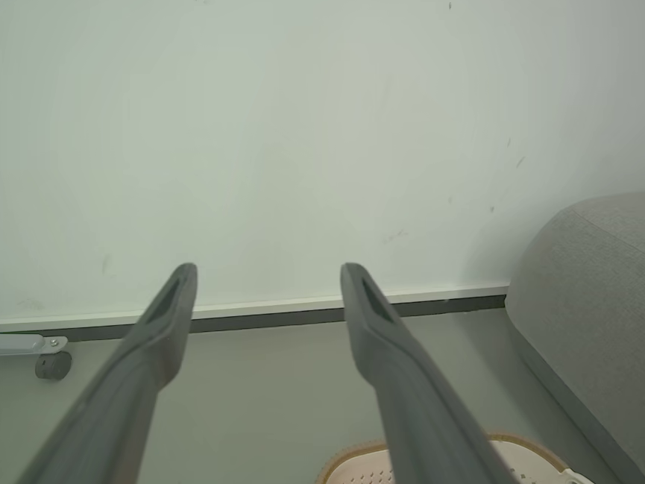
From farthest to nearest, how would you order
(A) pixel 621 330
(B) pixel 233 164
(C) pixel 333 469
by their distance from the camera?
1. (B) pixel 233 164
2. (A) pixel 621 330
3. (C) pixel 333 469

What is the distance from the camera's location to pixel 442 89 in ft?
2.05

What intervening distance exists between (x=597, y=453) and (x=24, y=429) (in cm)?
92.3

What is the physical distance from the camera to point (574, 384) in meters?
0.56

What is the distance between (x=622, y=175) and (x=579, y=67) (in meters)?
0.26

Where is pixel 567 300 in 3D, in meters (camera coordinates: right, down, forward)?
(0.357, 0.087, 0.574)

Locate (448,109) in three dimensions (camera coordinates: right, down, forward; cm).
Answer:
(20.5, -21.8, 64.3)

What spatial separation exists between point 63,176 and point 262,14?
1.328ft

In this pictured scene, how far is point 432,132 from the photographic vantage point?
25.81 inches

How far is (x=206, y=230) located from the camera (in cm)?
65.1

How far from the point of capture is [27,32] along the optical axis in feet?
1.49

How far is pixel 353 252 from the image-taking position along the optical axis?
73.9 centimetres

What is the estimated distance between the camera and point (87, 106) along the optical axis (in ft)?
1.69

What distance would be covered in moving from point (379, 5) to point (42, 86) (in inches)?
19.96

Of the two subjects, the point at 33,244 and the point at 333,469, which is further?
the point at 33,244

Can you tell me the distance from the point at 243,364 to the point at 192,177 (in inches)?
14.81

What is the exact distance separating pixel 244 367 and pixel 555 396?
532mm

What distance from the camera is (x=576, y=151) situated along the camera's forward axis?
73.0 cm

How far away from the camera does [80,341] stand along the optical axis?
702 mm

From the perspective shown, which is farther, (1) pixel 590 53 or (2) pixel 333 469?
(1) pixel 590 53

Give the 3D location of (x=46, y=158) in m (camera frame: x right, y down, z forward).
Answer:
(-0.445, -0.139, 0.533)

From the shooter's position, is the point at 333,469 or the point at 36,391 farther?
the point at 36,391

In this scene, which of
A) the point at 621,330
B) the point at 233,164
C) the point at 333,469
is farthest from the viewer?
the point at 233,164
